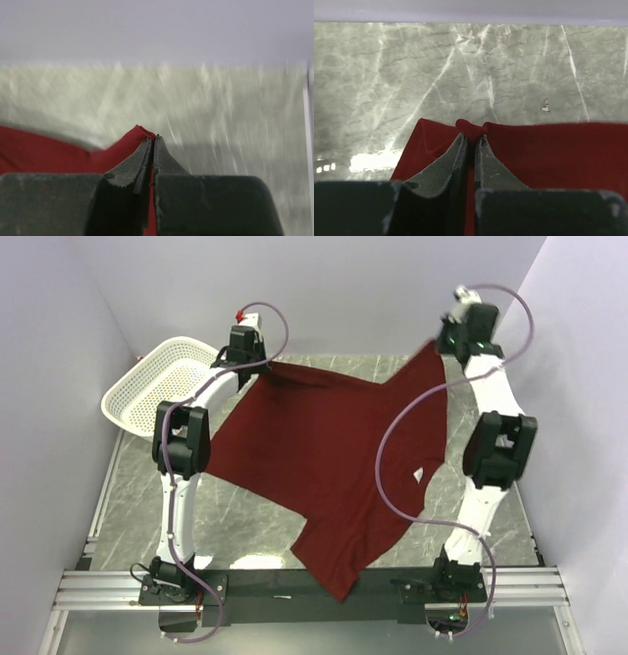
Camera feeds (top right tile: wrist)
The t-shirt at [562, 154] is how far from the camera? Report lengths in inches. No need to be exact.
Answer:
~10 in
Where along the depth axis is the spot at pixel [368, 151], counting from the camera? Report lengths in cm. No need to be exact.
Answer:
~23 cm
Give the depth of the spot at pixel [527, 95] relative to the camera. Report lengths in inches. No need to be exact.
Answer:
~10 in
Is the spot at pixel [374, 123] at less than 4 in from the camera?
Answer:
No
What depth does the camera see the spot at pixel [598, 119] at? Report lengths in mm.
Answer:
~268 mm
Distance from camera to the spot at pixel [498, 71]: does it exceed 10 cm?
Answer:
Yes
